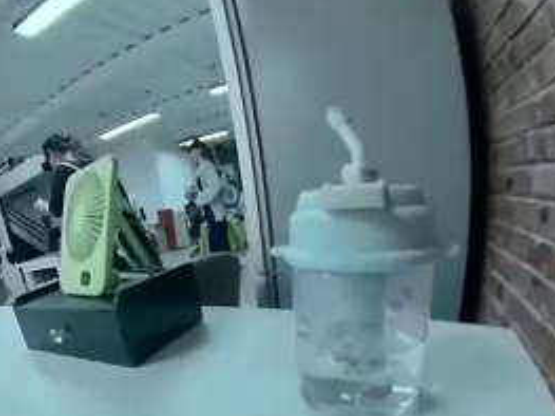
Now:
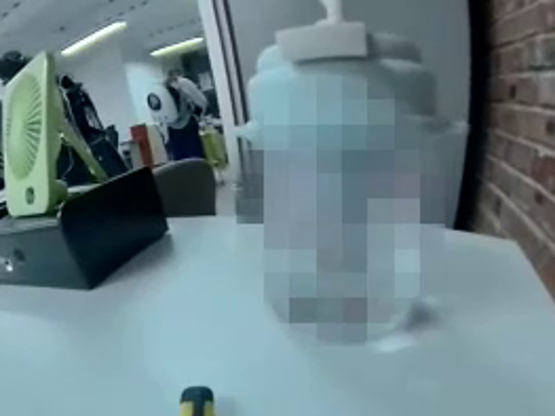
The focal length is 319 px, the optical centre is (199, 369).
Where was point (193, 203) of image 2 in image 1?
[222, 293]
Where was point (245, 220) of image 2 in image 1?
[268, 310]
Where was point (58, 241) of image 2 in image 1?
[110, 323]
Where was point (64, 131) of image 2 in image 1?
[121, 227]
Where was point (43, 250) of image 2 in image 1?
[93, 328]
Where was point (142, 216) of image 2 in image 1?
[182, 305]
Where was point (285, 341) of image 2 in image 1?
out of view
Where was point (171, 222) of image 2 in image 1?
[205, 311]
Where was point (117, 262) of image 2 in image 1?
[158, 344]
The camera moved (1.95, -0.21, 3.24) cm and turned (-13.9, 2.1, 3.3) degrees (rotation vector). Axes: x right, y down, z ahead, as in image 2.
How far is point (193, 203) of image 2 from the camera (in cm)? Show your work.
Match in image 1: (222, 293)
Lens distortion: too large to triangulate
Depth by eye ~ 58.0 cm
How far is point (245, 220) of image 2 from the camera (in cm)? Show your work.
Match in image 1: (268, 310)
Lens distortion: too large to triangulate
Depth by eye ~ 35.6 cm
